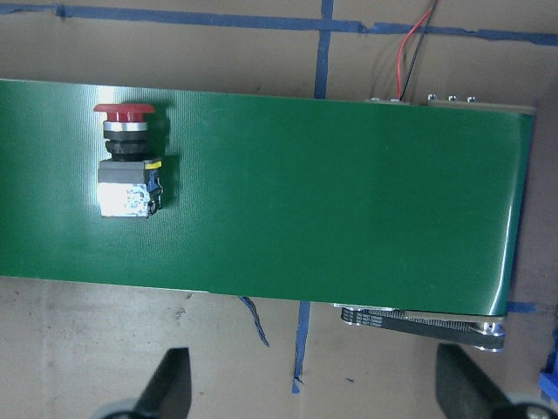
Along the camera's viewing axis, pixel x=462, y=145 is 11.5 in out.
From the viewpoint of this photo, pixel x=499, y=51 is 13.7 in away.
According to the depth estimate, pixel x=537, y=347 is 15.0 in from the camera.
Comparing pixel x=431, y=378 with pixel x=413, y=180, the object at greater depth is pixel x=431, y=378.
